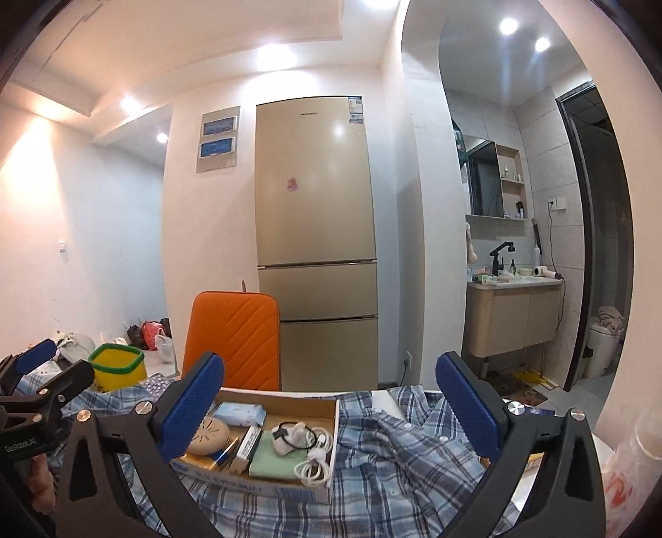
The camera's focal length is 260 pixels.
Q1. Is pixel [415, 262] nearer the camera than pixel [293, 212] is? True or false?
A1. False

Q2. In this picture, how far from the camera is pixel [329, 342] (millimeters)?
A2. 1115

Q3. Camera-to-pixel [435, 243] range (millimeters)?
A3. 1143

